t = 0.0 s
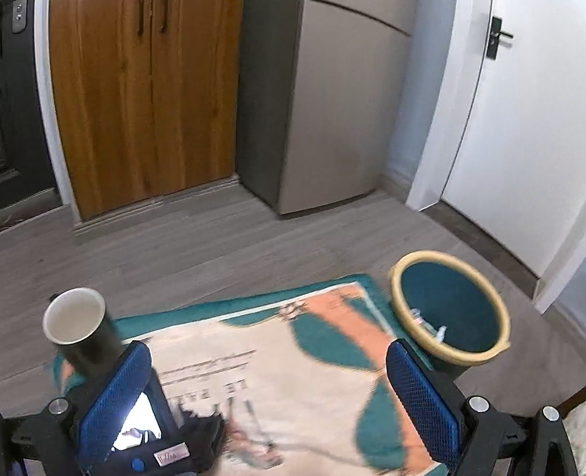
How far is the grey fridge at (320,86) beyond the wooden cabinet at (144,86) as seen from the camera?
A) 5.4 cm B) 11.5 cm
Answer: B) 11.5 cm
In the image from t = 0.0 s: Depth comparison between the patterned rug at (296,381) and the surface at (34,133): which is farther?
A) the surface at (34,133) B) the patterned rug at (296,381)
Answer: A) the surface at (34,133)
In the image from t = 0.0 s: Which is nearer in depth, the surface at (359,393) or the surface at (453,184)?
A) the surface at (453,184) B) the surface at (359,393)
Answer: B) the surface at (359,393)
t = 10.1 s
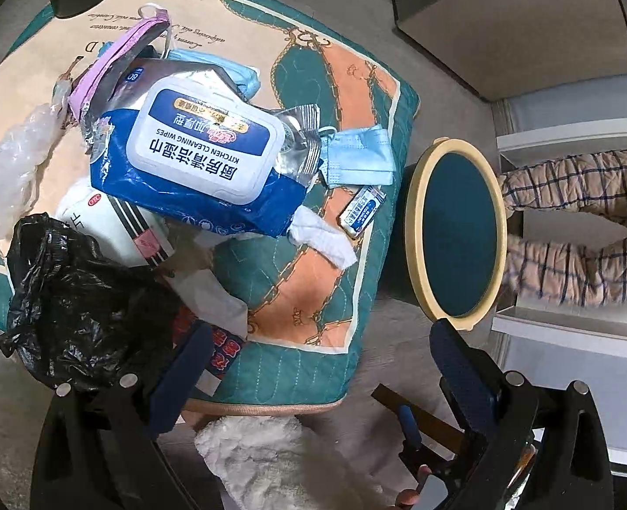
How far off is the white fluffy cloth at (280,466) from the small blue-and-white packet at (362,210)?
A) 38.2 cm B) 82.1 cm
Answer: A) 38.2 cm
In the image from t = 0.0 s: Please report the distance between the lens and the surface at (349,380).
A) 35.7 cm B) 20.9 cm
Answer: A) 35.7 cm
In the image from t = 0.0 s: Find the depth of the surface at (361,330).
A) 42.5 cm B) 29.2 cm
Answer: A) 42.5 cm
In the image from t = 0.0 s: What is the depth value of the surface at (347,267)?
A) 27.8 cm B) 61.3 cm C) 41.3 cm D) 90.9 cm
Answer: D) 90.9 cm
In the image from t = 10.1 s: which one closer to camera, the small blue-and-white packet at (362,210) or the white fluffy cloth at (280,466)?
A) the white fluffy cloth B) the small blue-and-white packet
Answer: B) the small blue-and-white packet
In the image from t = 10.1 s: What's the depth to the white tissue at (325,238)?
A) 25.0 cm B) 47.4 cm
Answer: A) 25.0 cm
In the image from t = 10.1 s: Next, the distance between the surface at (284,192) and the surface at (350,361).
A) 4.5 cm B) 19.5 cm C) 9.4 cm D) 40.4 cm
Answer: B) 19.5 cm
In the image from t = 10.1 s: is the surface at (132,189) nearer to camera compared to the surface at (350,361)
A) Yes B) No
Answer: A) Yes
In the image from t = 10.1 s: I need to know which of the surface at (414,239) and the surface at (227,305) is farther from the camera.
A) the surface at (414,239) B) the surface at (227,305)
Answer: A) the surface at (414,239)
